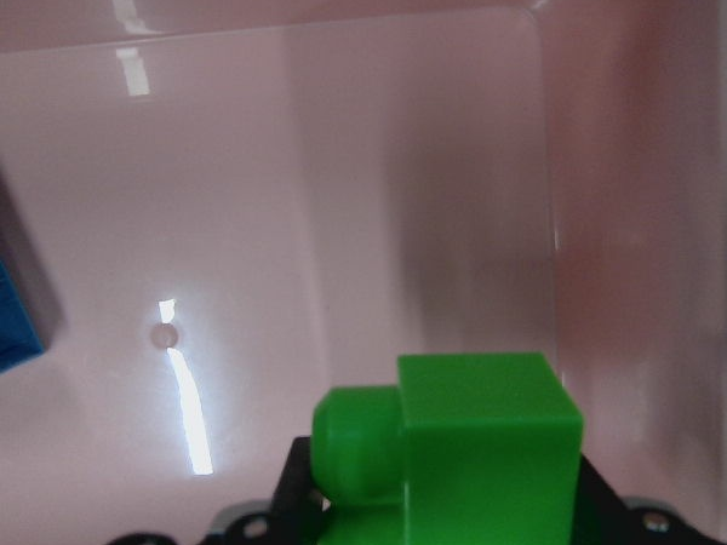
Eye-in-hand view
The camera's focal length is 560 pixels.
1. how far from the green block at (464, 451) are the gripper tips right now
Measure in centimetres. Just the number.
4.5
